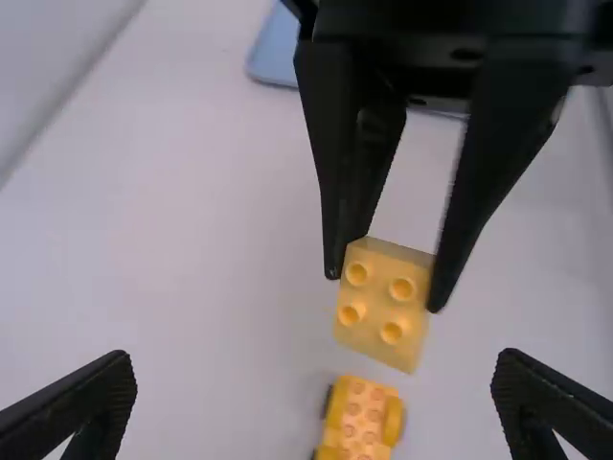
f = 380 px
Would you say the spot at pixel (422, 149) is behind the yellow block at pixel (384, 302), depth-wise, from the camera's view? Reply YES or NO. YES
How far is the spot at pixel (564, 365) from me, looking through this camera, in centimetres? 33.4 centimetres
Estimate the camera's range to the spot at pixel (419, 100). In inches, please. 5.6 inches
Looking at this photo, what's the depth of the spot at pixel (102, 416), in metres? 0.080 metres
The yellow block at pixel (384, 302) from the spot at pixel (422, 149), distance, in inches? 14.4 inches
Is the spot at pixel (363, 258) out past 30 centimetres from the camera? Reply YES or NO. NO
